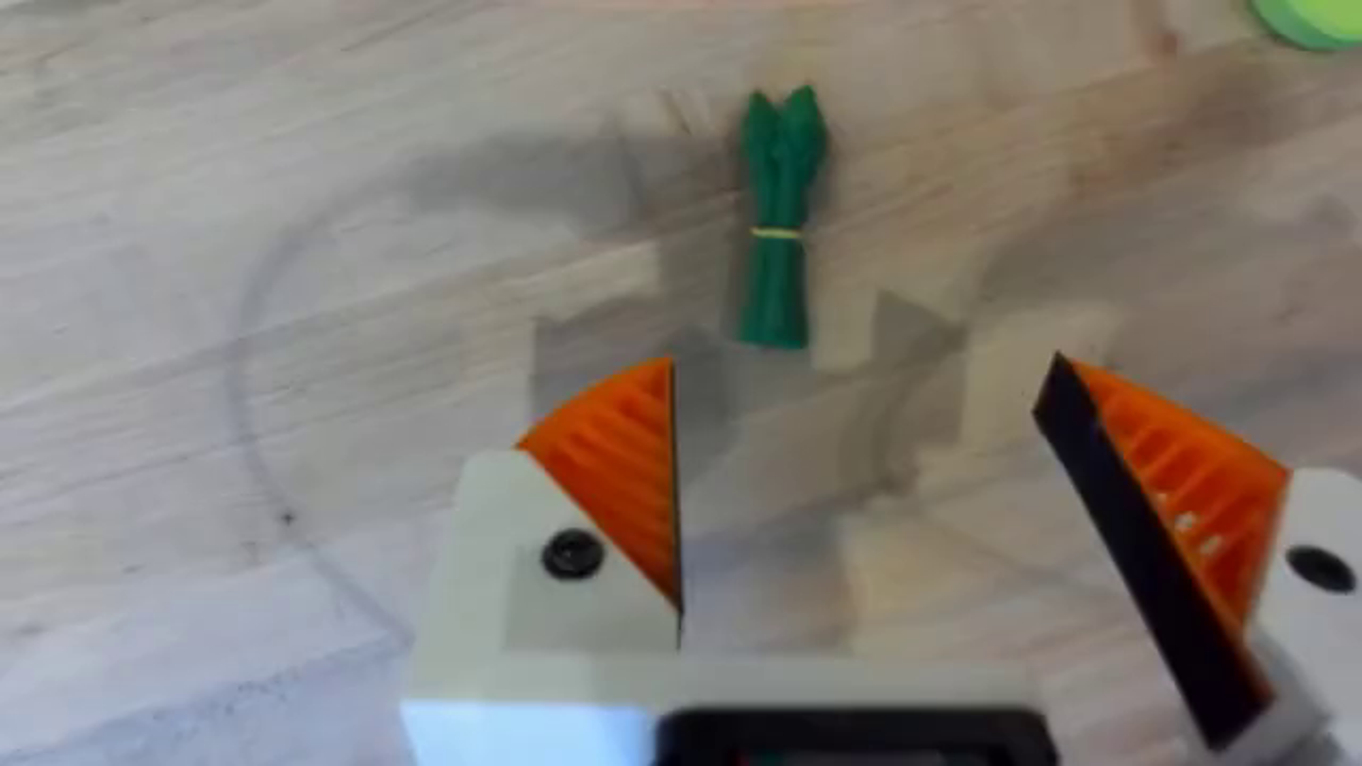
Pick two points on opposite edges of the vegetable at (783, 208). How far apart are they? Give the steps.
Real span ≈ 10.3 cm
Endpoints: (783, 98), (783, 347)
Span in pixels = 347 - 98 = 249 px
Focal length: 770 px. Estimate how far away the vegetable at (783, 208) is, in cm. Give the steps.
Distance from the camera = focal length × real span / span in pixels = 770 × 10.3 / 249 = 31.9 cm
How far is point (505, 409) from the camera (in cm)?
33.5
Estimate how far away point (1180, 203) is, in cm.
35.7
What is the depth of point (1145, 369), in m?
0.362
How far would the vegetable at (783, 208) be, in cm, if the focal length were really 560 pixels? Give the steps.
Distance from the camera = focal length × real span / span in pixels = 560 × 10.3 / 249 = 23.2 cm
